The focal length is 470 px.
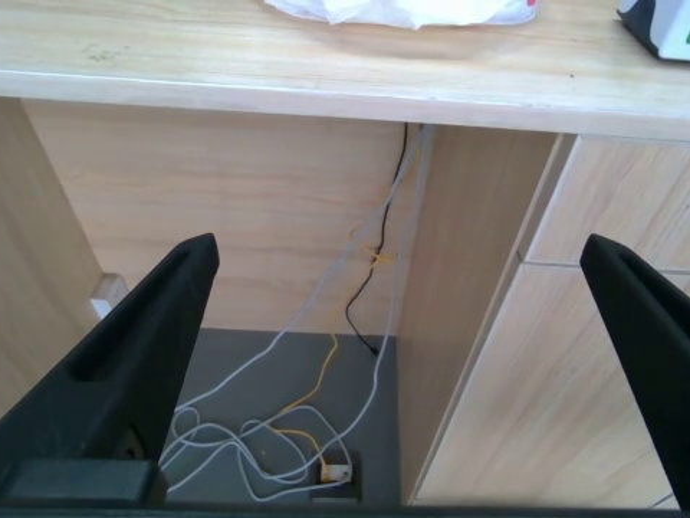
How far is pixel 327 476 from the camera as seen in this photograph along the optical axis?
3.581 ft

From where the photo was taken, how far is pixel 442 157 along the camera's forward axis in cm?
78.6

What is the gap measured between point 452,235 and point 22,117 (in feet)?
2.68

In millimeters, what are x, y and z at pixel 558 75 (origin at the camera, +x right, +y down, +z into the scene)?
(164, -141, 356)

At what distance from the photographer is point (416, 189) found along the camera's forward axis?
0.95 metres

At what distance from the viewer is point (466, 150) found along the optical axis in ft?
2.08

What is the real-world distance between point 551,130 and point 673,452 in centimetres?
29.6

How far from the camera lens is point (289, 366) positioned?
49.70 inches

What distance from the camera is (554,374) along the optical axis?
0.58 metres

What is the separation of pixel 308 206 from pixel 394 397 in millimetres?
545

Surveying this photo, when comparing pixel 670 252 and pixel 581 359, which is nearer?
pixel 670 252

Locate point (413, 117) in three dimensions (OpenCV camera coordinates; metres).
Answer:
(0.049, -0.101, 0.337)

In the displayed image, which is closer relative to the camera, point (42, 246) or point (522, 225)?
point (522, 225)

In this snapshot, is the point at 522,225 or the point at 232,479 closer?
the point at 522,225

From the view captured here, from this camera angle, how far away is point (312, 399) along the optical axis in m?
1.21

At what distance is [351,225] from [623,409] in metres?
0.63

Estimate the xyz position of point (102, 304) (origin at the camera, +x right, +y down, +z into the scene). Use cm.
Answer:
(-59.0, 11.1, 117.0)

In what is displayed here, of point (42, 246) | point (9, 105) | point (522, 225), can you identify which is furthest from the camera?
point (42, 246)

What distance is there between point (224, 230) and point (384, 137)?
1.418 feet

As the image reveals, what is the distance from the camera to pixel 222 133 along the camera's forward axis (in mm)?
914

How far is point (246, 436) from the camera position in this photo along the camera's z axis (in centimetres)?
115.1

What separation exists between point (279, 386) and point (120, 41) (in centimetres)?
98.7

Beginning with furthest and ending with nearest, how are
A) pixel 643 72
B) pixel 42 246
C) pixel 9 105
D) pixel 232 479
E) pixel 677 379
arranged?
pixel 232 479, pixel 42 246, pixel 9 105, pixel 643 72, pixel 677 379
